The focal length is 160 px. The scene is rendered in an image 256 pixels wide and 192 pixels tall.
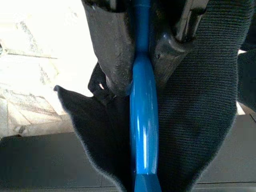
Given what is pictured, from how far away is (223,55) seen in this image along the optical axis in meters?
0.094

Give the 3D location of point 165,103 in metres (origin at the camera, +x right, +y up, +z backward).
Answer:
(0.024, -0.003, -0.102)

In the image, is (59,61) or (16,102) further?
(16,102)

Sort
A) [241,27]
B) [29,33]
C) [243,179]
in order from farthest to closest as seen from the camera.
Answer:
1. [29,33]
2. [243,179]
3. [241,27]

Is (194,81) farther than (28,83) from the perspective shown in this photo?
No

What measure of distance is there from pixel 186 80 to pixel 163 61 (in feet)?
0.137

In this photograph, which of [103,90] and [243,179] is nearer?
[103,90]

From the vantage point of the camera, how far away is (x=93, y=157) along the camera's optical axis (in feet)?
0.240

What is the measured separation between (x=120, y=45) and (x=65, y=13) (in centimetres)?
84.2

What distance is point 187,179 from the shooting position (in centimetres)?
8.6

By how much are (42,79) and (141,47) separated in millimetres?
1092

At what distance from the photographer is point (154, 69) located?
6.6 cm

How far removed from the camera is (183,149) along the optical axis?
92mm

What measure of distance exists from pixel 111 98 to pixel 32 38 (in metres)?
0.939

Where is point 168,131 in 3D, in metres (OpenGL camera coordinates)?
(0.025, -0.020, -0.098)

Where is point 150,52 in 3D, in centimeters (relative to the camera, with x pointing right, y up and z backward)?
(0.9, 1.8, -6.4)

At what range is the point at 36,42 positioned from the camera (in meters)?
0.857

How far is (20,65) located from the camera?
952 mm

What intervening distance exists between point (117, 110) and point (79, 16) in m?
0.788

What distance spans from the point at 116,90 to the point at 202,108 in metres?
0.054

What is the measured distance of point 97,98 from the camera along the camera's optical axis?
0.111 m

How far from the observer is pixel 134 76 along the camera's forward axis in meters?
0.063

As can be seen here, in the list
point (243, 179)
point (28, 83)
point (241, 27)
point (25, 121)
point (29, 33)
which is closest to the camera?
point (241, 27)
